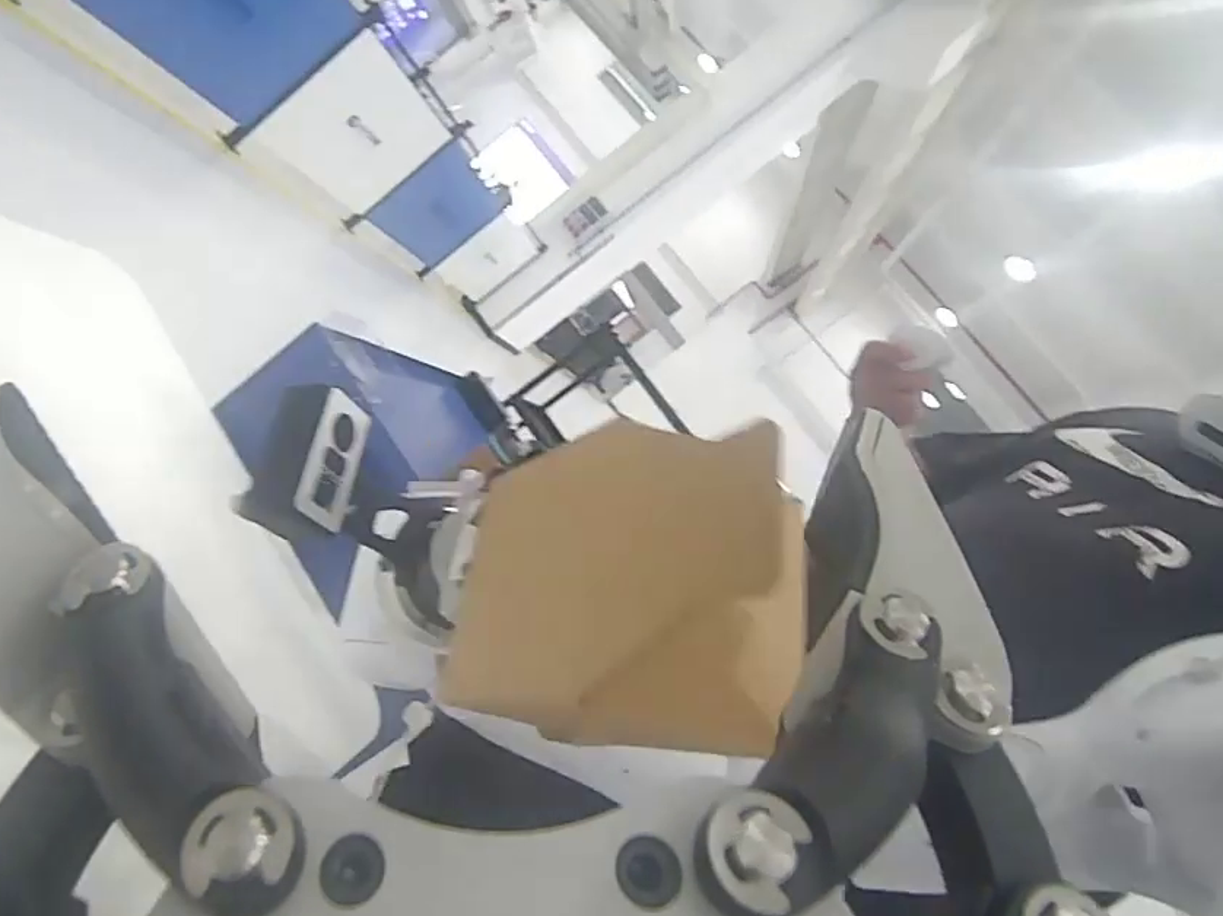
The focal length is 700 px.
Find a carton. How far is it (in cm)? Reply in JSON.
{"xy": [641, 597], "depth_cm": 18.8}
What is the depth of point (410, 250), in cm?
579.8
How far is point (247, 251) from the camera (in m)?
3.27
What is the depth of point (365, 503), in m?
0.36
